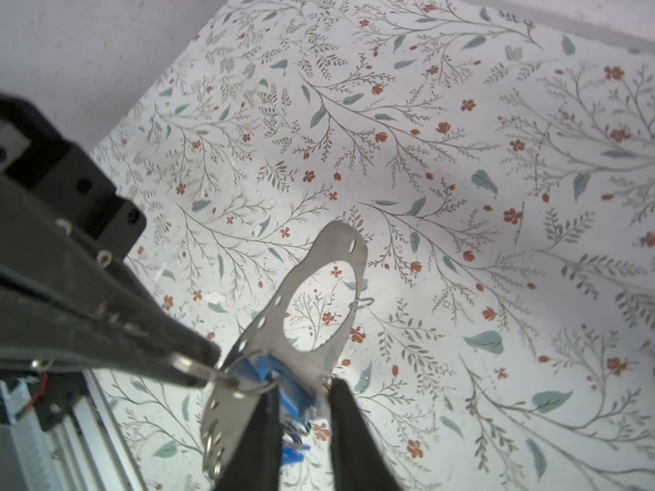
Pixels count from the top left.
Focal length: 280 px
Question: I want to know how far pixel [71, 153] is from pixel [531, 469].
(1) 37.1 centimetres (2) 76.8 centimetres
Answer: (1) 37.1 centimetres

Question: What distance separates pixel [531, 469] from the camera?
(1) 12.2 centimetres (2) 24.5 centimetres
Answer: (2) 24.5 centimetres

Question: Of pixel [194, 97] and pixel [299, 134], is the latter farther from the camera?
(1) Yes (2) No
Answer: (2) No

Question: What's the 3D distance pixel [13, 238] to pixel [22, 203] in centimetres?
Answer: 1.0 centimetres

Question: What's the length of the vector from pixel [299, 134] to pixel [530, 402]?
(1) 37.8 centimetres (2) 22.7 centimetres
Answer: (1) 37.8 centimetres

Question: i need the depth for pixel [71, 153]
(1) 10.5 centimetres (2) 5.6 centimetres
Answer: (1) 10.5 centimetres

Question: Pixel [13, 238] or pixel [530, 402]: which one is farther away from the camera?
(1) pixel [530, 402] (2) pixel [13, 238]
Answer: (1) pixel [530, 402]

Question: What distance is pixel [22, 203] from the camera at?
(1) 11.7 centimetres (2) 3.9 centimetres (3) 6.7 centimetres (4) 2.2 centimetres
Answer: (3) 6.7 centimetres

